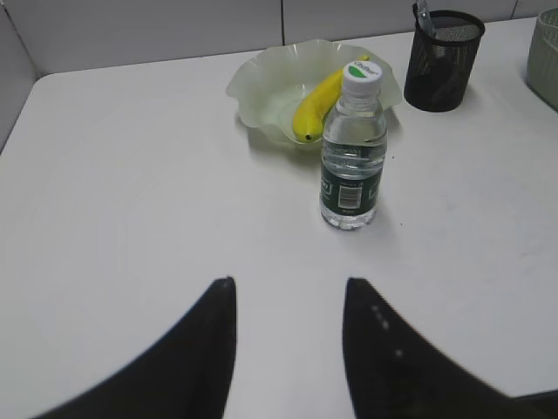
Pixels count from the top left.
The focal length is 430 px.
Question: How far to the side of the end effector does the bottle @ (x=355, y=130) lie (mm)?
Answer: Right: 58 mm.

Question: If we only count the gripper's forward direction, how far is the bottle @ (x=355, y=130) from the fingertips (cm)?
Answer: 24.3 cm.

